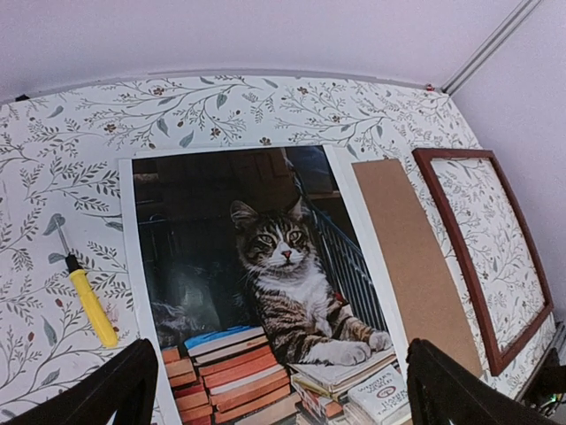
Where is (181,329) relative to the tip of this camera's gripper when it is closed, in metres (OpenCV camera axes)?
(-0.099, 0.070, 0.181)

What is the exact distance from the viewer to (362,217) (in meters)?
0.410

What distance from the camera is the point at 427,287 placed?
0.398 m

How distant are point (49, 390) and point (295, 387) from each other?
25.8cm

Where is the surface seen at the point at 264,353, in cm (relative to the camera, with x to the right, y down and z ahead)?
(-1.6, 15.2, 29.1)

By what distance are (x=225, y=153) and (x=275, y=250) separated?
0.453 feet

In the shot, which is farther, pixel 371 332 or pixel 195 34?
pixel 195 34

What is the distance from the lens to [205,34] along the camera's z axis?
38.6 cm

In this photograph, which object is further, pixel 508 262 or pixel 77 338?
pixel 508 262

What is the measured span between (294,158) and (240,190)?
9.4 cm

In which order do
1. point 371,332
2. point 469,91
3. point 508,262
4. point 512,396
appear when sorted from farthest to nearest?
1. point 469,91
2. point 508,262
3. point 512,396
4. point 371,332

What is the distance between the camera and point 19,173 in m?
0.271

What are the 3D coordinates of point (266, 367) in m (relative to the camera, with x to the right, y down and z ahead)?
(-0.014, 0.165, 0.285)

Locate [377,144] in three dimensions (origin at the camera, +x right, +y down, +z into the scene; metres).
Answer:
(0.167, -0.109, 0.493)

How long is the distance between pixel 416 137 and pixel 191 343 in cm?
53.2

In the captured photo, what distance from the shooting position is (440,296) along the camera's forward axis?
0.401 m

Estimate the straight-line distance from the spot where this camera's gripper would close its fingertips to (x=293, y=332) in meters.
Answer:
0.233

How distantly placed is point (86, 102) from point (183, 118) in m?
0.147

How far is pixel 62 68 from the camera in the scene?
324 millimetres

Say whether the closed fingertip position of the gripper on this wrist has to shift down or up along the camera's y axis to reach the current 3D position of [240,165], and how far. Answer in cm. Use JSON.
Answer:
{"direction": "up", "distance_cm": 10.7}

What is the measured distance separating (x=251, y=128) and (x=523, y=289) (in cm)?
64.6

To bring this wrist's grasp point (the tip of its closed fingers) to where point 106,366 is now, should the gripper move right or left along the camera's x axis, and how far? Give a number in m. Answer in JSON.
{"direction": "left", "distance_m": 0.052}

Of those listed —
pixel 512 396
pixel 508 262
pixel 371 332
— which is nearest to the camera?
pixel 371 332

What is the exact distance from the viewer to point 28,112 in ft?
1.000

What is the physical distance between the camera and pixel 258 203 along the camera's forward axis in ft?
1.201

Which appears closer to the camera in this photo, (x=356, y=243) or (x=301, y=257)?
(x=301, y=257)

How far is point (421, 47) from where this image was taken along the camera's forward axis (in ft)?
1.818
